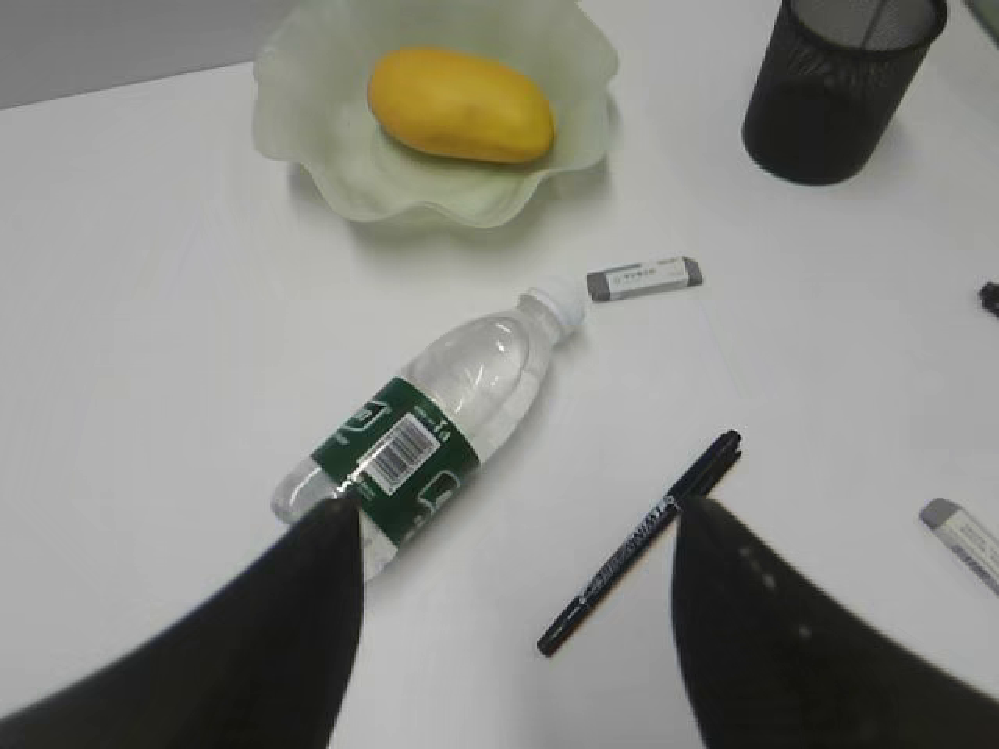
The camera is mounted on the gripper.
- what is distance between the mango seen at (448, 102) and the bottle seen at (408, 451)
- They're about 8.3 inches apart.
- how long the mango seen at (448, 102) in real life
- I'd guess 4.3 inches.
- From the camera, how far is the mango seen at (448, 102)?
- 17.0 inches.
